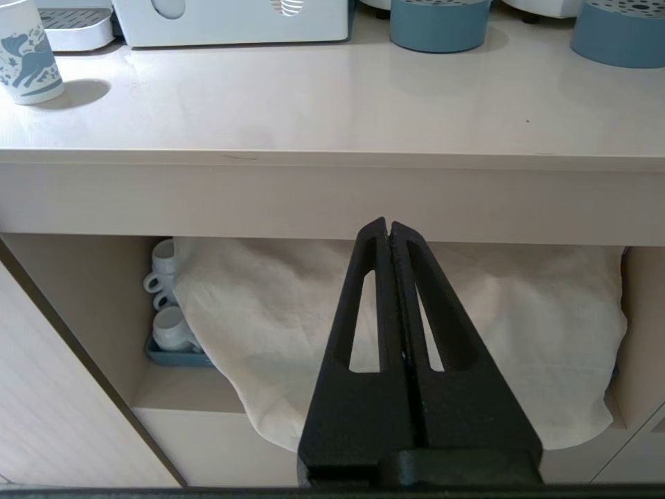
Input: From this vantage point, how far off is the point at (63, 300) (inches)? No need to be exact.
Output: 24 inches, roughly.
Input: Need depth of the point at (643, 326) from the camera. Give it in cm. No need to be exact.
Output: 64 centimeters or so.
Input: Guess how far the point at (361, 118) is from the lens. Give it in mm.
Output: The camera is 419 millimeters from the point at (361, 118).
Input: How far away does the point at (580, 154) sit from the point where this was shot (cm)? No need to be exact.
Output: About 36 centimeters.
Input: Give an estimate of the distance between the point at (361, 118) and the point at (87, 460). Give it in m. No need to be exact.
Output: Around 0.87 meters.
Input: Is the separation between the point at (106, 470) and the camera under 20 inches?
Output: no
